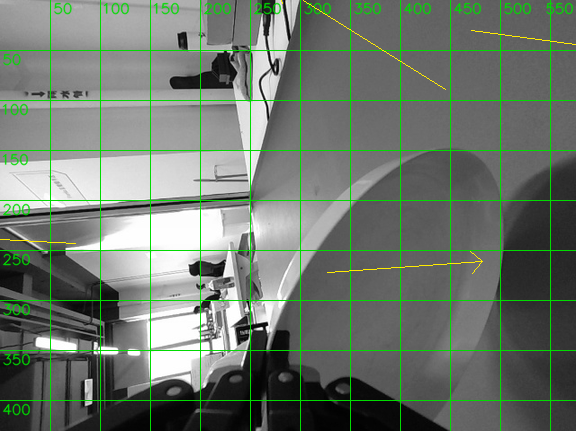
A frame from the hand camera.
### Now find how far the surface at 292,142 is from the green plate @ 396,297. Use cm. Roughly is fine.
51 cm

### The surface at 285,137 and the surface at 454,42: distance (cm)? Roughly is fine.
49 cm

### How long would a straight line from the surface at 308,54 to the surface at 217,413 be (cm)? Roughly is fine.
54 cm

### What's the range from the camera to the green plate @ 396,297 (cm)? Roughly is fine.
20 cm

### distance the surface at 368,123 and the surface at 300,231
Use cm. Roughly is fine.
34 cm

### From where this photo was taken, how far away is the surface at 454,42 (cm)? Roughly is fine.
25 cm

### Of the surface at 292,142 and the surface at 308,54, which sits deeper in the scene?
The surface at 292,142

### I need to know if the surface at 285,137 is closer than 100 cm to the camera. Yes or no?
Yes

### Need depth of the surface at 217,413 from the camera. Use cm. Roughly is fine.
9 cm

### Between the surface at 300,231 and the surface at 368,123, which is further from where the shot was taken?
The surface at 300,231

